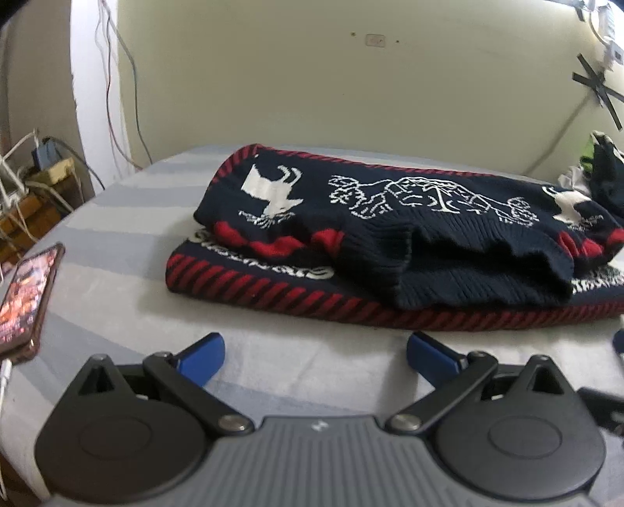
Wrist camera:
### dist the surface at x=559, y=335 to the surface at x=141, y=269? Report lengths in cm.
31.4

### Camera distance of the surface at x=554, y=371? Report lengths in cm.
6.7

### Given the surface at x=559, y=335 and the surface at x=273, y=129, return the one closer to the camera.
surface at x=559, y=335

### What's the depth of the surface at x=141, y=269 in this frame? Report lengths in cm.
20.7

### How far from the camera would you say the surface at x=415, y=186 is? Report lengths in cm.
22.6

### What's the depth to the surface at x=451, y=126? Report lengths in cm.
47.6

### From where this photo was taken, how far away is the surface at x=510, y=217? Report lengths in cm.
19.9

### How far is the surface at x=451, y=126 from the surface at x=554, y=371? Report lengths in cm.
54.0

